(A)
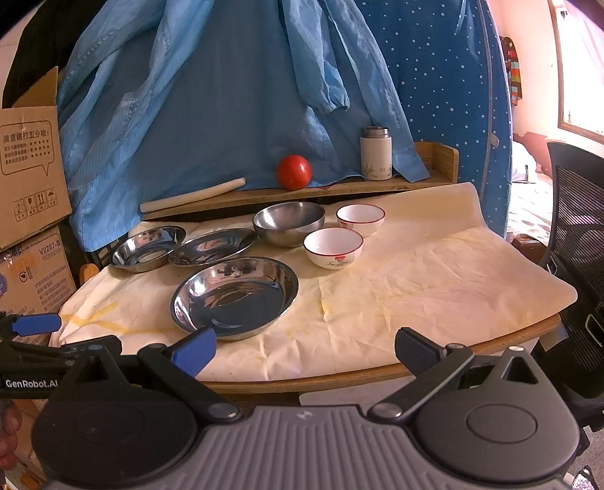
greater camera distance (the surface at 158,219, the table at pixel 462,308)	the surface at 158,219
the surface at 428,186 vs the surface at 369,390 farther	the surface at 428,186
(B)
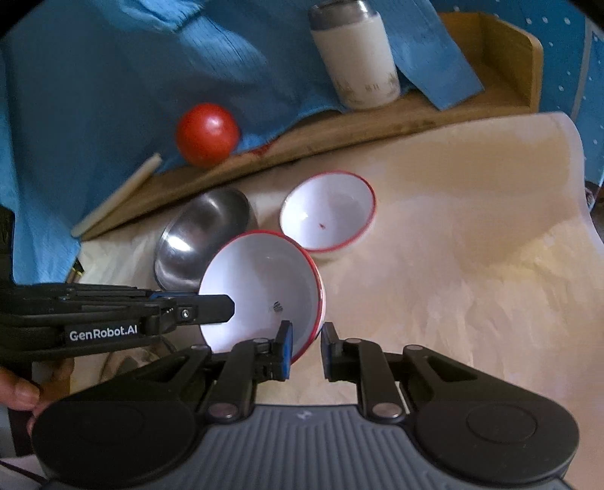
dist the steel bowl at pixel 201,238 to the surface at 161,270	2.3 inches
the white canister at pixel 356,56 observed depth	7.5 inches
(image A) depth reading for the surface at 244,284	14.8 inches
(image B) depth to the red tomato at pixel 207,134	9.7 inches
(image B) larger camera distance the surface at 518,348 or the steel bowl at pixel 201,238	the steel bowl at pixel 201,238
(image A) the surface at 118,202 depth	18.4 inches
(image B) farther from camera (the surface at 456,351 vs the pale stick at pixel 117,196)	the pale stick at pixel 117,196
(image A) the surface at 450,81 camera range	18.0 inches
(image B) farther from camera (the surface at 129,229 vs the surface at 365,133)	the surface at 129,229
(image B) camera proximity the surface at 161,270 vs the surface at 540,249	the surface at 540,249
